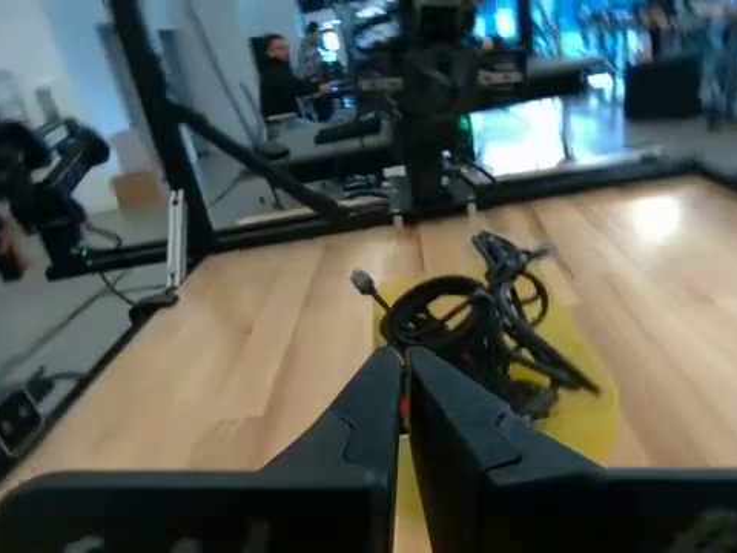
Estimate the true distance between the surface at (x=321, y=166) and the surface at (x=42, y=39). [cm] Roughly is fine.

532

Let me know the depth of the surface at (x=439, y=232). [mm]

684

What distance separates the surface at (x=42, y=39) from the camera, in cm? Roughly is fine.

484

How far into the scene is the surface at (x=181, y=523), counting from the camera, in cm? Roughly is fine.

4

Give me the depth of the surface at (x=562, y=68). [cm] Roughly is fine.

100

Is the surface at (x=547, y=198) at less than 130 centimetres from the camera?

yes

